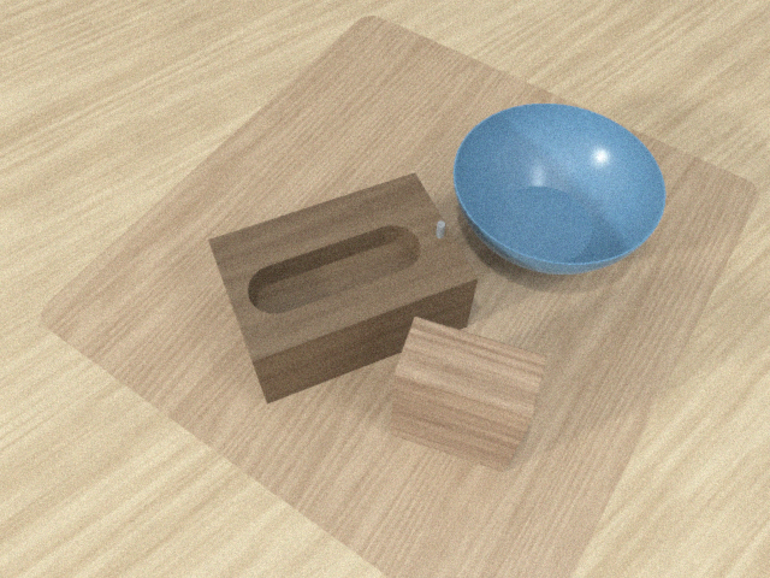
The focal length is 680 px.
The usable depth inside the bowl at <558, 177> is 5.0 cm.
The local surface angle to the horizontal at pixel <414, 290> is 0°.
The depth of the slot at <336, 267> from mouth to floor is 2.0 cm.
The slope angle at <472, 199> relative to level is 49°.
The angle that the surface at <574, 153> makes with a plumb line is 39°.
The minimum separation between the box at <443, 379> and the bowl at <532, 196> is 8.2 cm.
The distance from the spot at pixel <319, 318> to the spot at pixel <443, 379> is 8.8 cm.
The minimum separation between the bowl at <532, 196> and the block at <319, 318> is 1.9 cm.
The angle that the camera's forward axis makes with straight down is 32°.
